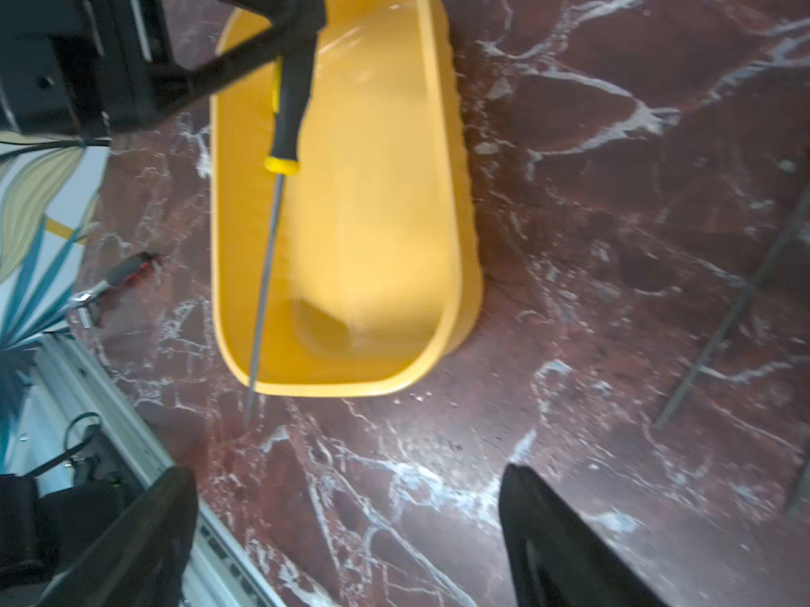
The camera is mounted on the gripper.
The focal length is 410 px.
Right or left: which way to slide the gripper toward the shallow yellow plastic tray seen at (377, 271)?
right
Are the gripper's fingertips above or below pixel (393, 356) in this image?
below
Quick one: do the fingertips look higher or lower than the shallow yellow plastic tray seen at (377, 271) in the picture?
lower
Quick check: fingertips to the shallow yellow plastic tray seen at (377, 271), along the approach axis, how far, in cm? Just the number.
17.1
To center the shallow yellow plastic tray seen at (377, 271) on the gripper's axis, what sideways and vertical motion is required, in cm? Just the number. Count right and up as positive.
(1.9, -4.1)
